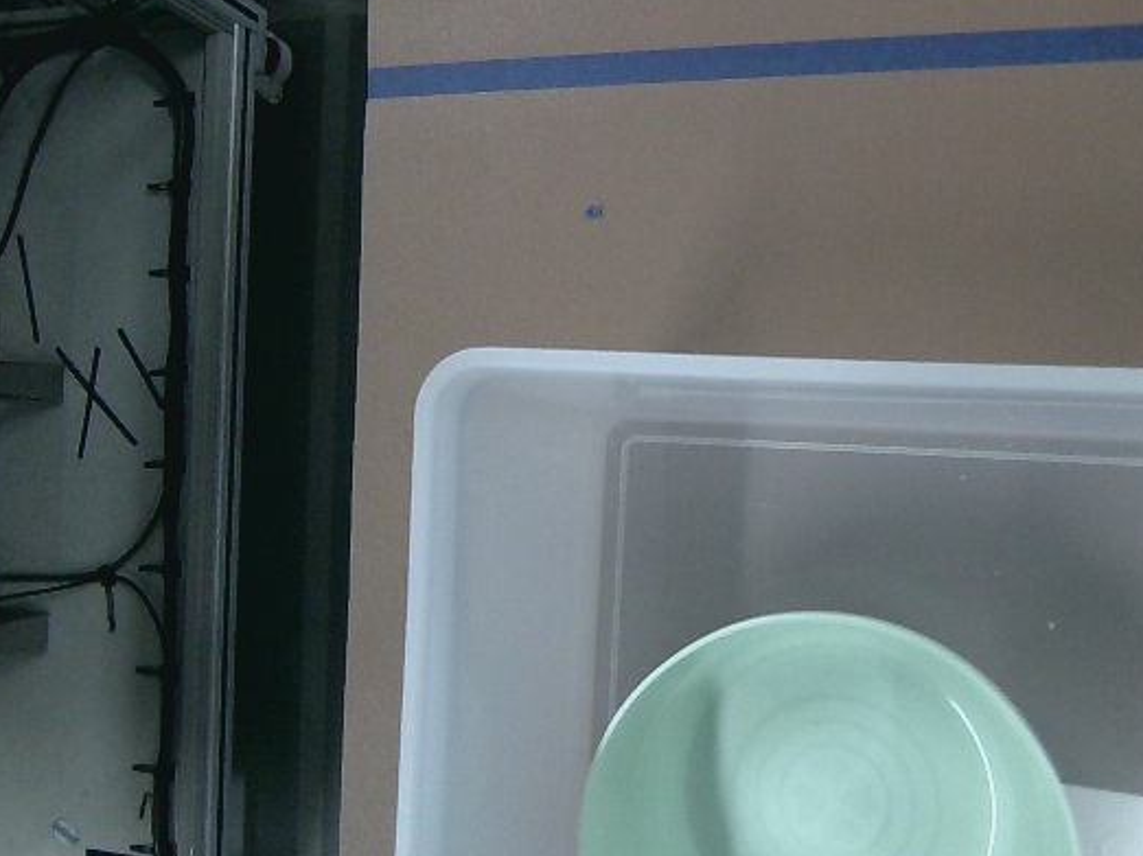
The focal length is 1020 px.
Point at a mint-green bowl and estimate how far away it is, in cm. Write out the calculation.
Location: (833, 793)
Endpoints: (585, 778), (1058, 778)
Size in pixels = 1058 - 585 = 473 px
True size ≈ 12.4 cm
Distance = focal length · true size / size in pixels = 1020 · 12.4 / 473 = 26.7 cm
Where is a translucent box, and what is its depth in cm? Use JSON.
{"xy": [855, 375], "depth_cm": 19.5}
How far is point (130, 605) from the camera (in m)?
1.171
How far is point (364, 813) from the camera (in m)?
0.327
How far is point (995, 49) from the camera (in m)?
0.289
